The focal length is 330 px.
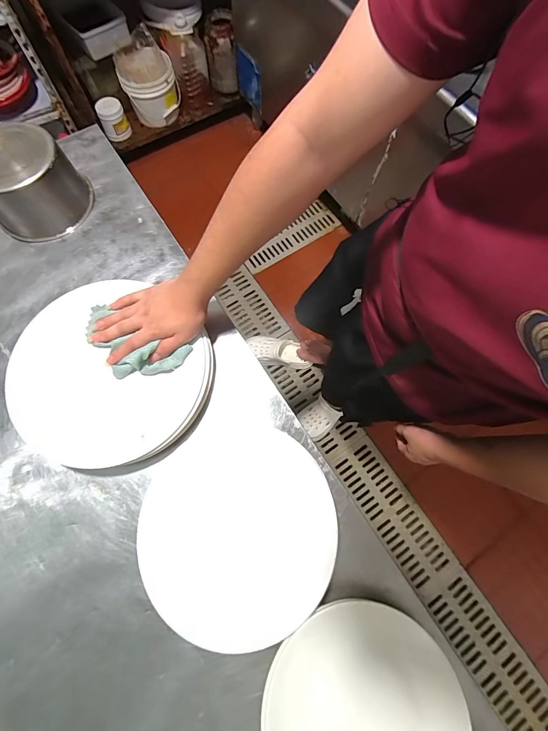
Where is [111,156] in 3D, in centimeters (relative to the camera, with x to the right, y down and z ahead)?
(-33.6, -43.3, 63.0)

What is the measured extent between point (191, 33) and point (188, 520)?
1.843 meters

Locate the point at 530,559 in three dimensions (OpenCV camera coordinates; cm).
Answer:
(95.3, 70.9, 138.1)

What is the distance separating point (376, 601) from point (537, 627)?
1326mm

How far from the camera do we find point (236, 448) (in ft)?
1.679

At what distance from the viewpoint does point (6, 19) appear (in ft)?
2.984

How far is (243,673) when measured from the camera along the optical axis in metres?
0.450

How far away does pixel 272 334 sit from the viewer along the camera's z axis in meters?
1.426

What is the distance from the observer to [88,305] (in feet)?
1.665

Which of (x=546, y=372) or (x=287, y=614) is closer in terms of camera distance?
(x=546, y=372)

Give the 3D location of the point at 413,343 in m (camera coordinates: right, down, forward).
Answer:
(0.160, -0.030, 0.393)

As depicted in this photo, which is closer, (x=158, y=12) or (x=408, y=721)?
(x=408, y=721)

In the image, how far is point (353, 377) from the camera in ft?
2.134

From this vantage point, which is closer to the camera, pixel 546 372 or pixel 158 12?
pixel 546 372

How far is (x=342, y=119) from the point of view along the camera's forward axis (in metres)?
0.263

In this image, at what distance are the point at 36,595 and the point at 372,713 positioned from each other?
0.428m

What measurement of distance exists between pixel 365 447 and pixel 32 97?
190.2cm

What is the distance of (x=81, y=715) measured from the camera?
0.432 meters

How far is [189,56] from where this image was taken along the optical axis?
1.319m

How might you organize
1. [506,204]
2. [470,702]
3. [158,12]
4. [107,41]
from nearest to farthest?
[506,204], [470,702], [107,41], [158,12]

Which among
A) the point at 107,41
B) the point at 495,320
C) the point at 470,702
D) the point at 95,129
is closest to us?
the point at 495,320

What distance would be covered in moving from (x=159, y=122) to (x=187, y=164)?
27.6 cm

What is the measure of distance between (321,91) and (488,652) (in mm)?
1657
